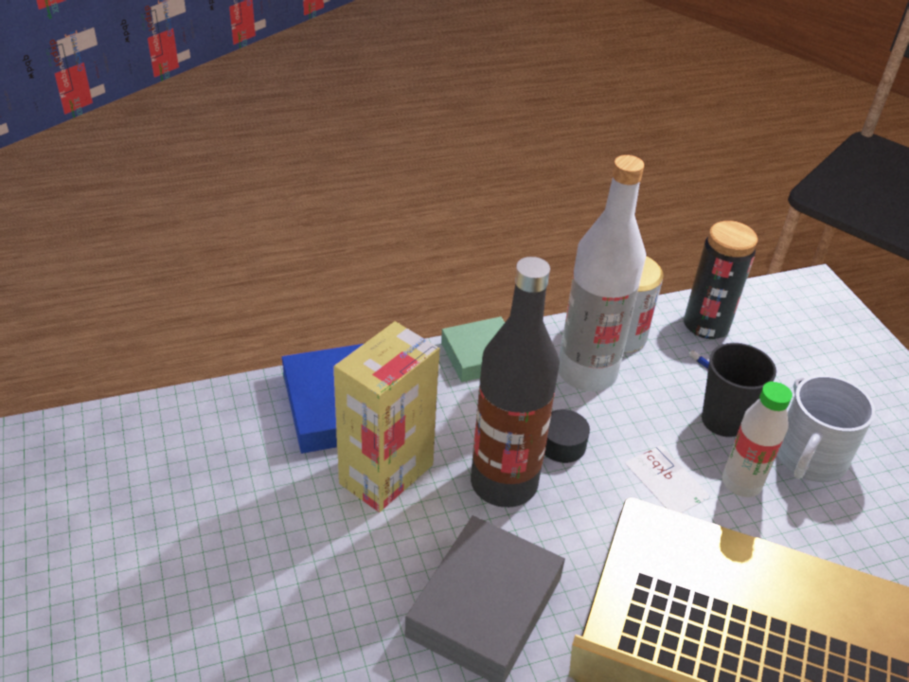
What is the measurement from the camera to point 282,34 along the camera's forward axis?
12.072 feet

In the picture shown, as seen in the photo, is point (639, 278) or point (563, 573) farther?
point (639, 278)

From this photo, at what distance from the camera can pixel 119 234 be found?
273.6cm

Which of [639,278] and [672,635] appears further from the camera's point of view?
[639,278]

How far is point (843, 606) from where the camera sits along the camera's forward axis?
973mm

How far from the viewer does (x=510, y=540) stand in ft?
3.215

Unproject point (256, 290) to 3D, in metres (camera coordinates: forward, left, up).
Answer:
(2.590, 0.526, 0.134)

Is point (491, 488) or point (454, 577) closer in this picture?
point (454, 577)

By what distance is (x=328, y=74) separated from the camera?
3.472 meters

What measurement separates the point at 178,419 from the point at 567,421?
0.447 metres

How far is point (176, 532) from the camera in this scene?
1011 millimetres

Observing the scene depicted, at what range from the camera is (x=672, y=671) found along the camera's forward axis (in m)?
0.708

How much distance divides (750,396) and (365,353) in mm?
439

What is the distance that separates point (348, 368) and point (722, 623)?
439mm

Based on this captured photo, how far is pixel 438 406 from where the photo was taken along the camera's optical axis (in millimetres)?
1161

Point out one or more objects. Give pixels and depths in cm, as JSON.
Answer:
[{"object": "box", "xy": [385, 414], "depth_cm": 94.7}, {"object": "card", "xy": [668, 479], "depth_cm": 109.5}]

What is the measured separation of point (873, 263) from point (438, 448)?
2.125m

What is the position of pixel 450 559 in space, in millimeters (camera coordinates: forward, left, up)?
(960, 4, -214)
